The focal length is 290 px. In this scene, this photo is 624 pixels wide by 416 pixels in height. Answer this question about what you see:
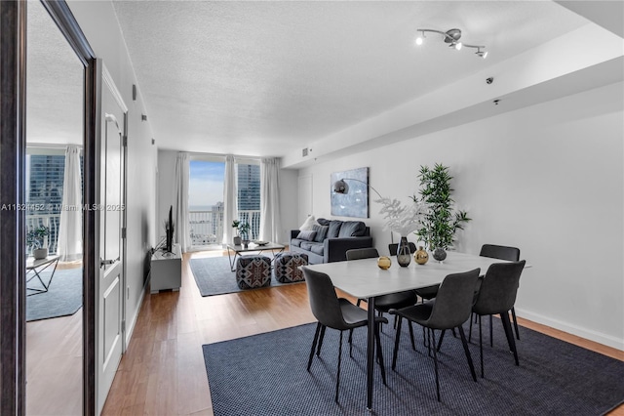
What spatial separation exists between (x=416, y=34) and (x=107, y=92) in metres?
2.37

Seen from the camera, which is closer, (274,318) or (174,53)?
(174,53)

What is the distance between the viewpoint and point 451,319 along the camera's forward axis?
1979 millimetres

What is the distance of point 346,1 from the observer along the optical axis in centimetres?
204

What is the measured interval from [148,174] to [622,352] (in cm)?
614

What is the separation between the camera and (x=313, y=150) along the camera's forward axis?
6.73 meters

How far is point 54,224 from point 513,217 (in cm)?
407

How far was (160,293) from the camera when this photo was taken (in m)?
4.15

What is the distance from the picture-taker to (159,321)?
3186 mm

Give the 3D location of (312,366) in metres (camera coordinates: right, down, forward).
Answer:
(0.00, 1.26, 2.32)

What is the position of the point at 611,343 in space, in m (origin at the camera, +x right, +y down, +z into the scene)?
(2.72, 1.22, 2.65)

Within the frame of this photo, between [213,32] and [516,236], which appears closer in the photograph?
[213,32]

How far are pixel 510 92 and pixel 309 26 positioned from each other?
2.06 m

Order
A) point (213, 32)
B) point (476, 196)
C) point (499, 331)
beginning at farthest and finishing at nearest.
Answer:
point (476, 196) > point (499, 331) > point (213, 32)

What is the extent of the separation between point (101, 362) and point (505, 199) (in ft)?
13.6

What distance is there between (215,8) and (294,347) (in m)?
2.81

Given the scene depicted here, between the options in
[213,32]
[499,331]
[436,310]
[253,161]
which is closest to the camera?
[436,310]

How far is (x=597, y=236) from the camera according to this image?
2.77 meters

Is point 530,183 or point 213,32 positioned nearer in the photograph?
point 213,32

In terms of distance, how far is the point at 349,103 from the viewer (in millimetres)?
4090

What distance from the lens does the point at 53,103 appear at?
109 centimetres

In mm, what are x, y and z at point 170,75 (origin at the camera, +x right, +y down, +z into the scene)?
(-1566, -1458, 3221)

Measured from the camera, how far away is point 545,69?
2.60 metres
